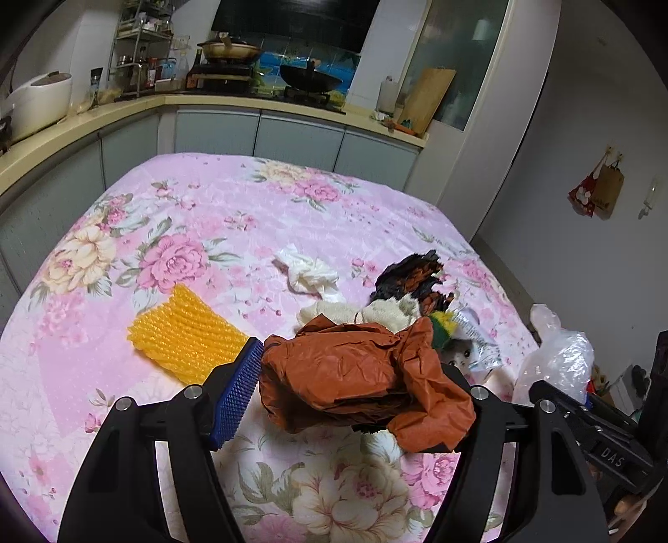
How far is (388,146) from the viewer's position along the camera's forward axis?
1040 mm

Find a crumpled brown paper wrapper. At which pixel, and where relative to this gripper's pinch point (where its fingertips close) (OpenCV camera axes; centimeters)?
(359, 372), offset (0.9, -0.3, -4.9)

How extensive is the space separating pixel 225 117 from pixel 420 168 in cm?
89.0

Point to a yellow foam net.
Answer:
(183, 334)

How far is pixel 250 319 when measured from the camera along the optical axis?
0.201 m

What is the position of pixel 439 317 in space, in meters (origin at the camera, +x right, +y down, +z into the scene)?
(0.082, 0.031, 0.186)

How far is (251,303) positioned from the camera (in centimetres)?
21.5

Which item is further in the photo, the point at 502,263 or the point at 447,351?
the point at 502,263

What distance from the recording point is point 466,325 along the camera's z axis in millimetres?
185

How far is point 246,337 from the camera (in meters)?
0.167

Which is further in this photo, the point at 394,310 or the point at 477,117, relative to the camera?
the point at 477,117

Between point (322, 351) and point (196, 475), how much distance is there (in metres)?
0.061

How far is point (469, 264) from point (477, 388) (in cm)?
35.6

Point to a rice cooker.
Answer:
(36,100)

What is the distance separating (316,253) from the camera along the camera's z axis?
11.54 inches

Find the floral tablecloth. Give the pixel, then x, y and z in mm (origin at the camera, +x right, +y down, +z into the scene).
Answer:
(208, 209), at (-160, -87, 294)

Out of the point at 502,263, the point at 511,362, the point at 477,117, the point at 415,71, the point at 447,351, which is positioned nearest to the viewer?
the point at 447,351

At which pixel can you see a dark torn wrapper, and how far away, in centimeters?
(413, 276), 22.2 centimeters

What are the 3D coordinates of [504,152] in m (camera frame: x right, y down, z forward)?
(0.741, -0.543, 0.836)

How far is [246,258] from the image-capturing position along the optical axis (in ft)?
0.831

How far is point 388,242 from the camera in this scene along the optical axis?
1.161ft

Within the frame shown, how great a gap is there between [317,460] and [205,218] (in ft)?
0.918

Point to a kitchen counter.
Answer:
(125, 111)
